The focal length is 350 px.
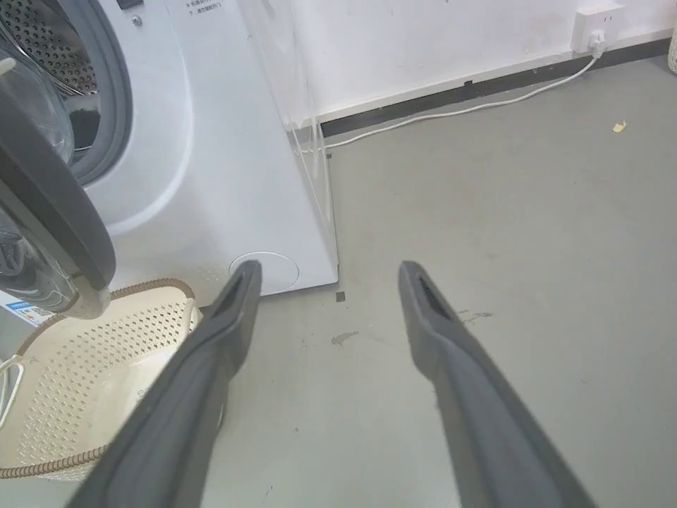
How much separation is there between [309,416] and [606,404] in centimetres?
37.9

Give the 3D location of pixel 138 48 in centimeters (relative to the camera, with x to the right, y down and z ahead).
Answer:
(-19.7, -20.3, 32.3)

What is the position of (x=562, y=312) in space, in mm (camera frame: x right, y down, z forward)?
(326, 86, 516)

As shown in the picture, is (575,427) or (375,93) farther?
(375,93)

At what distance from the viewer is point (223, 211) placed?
0.458 m

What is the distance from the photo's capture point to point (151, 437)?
0.056 m

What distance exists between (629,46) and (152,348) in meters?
1.281

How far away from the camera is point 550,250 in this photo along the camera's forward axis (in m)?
0.587

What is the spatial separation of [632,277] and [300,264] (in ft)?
1.644

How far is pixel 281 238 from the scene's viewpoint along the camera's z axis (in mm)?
504

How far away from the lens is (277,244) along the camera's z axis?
0.514 metres

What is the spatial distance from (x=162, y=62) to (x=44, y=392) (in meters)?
0.517

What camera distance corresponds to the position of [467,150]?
0.797 m

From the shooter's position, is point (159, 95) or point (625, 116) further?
point (625, 116)

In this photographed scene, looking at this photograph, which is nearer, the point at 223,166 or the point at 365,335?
the point at 223,166

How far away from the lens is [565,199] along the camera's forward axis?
0.649 metres

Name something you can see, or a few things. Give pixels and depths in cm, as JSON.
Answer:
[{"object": "basket", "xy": [154, 288], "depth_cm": 51.7}]

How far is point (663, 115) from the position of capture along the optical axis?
28.96 inches
